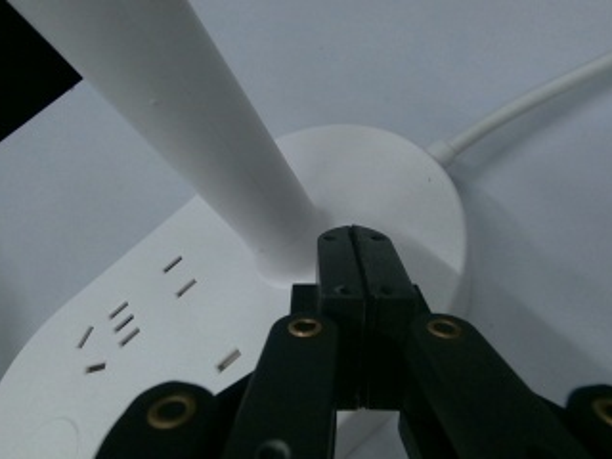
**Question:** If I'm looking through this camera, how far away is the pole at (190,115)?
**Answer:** Looks like 77 mm.

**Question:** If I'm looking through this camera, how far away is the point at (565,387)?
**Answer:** Looks like 112 mm.

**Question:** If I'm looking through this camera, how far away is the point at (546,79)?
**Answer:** Looks like 168 mm.

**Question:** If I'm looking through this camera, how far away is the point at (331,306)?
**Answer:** Looks like 74 mm.

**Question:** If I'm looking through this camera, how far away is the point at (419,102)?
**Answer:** Looks like 187 mm.

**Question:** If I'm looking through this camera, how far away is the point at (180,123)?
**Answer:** Looks like 77 mm.

